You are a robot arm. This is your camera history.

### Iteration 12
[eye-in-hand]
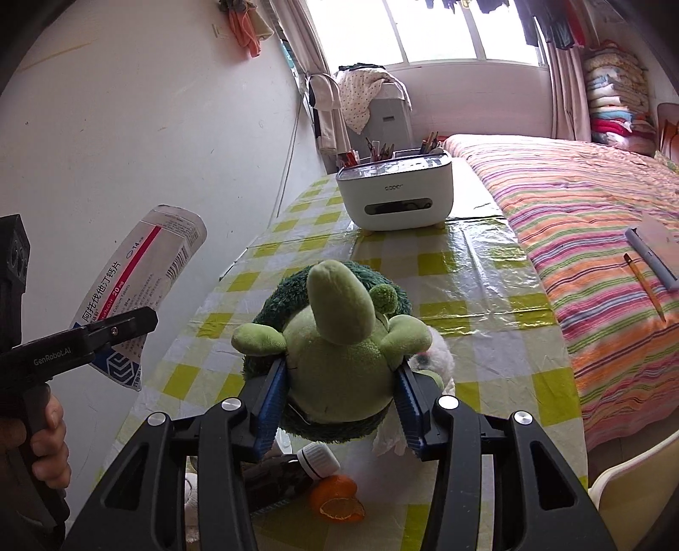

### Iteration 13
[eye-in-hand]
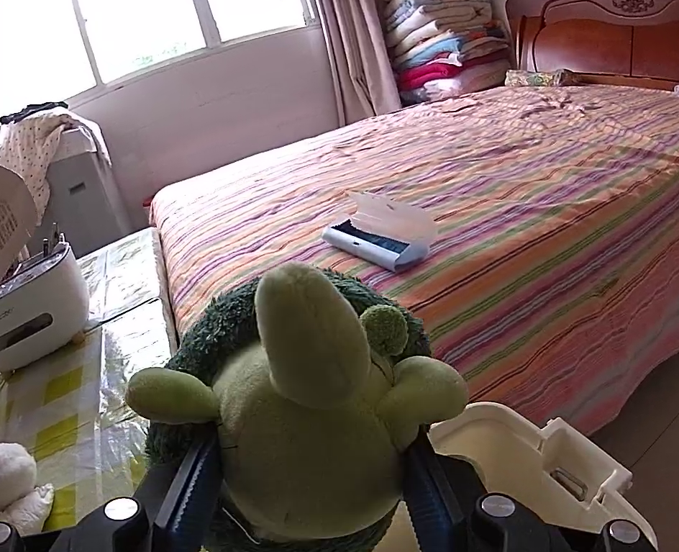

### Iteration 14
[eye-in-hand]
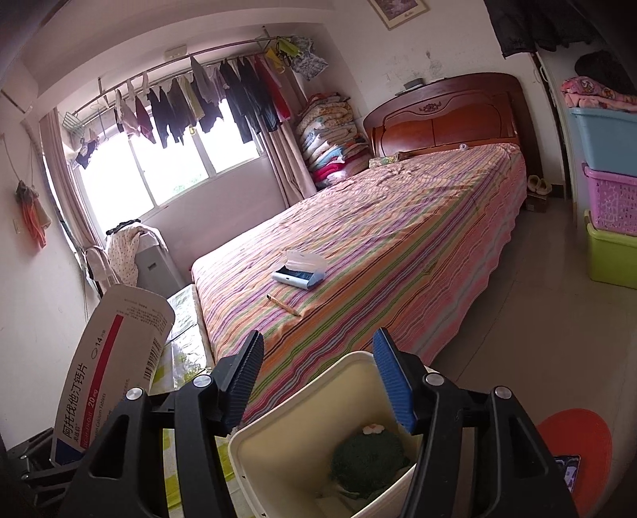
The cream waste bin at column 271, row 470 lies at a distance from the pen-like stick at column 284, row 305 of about 12.4 in.
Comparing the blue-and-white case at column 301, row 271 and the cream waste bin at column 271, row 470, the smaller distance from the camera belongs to the cream waste bin.
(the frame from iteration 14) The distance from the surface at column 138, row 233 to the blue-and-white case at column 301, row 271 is 79.4 in.
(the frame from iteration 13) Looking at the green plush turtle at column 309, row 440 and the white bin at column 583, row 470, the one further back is the white bin.
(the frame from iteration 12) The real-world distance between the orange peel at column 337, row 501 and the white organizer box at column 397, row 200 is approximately 15.9 in.
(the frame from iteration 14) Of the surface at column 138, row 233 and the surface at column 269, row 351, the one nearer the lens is the surface at column 269, row 351.
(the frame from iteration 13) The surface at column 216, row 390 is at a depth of 4.4 in.
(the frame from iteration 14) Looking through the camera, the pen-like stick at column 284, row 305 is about 19.1 in away.
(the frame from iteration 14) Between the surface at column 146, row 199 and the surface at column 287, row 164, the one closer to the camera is the surface at column 146, row 199.
